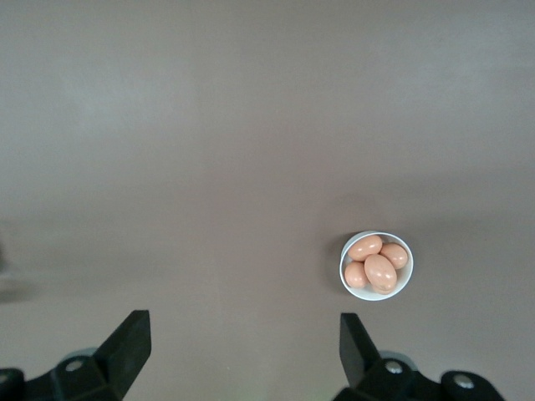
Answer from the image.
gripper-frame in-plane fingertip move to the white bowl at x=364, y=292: 6.7 inches right / 5.2 inches down.
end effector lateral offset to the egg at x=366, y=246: 6.6 inches right.
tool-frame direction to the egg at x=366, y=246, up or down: Down.
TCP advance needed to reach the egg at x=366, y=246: 13.5 inches.
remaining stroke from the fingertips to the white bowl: 13.8 inches.
